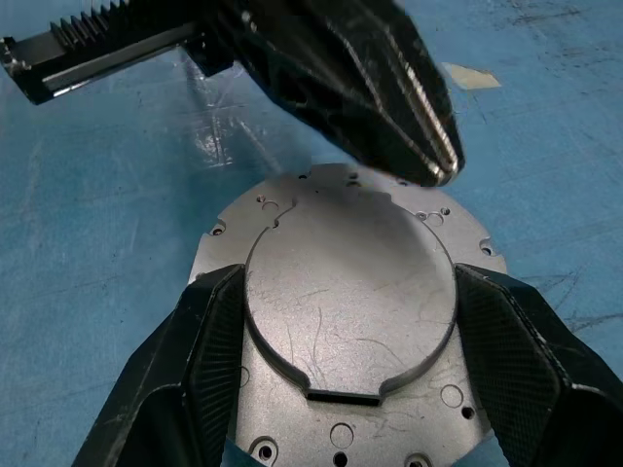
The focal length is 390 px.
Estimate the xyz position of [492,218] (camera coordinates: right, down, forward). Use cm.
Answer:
(8.0, -0.7, 16.5)

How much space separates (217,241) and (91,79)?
5.2 centimetres

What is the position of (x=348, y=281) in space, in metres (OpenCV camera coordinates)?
(0.011, 0.012, 0.097)

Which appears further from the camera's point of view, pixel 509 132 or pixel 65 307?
pixel 509 132

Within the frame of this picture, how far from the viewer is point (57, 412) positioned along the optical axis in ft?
0.396

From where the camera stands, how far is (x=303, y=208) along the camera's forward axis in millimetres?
110

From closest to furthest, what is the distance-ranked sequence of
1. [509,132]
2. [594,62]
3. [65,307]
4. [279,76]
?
[279,76]
[65,307]
[509,132]
[594,62]

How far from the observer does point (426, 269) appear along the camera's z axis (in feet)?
0.325

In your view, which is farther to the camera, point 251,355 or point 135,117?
point 135,117

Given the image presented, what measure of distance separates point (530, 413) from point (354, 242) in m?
0.054

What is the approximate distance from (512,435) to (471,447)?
0.040 ft

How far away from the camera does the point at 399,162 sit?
2.94 inches

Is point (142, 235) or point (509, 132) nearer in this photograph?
point (142, 235)

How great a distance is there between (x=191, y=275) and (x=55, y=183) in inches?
4.34

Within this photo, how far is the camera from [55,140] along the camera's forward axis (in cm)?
18.6

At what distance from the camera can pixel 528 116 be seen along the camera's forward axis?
0.662 feet

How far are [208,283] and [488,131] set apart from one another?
0.169 m

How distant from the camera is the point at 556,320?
0.071 m

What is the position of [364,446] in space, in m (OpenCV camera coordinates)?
(0.012, 0.044, 0.080)

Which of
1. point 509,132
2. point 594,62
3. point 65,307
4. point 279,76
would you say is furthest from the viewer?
point 594,62

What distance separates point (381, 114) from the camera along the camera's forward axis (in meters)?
0.069

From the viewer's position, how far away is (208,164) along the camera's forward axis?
0.178 metres
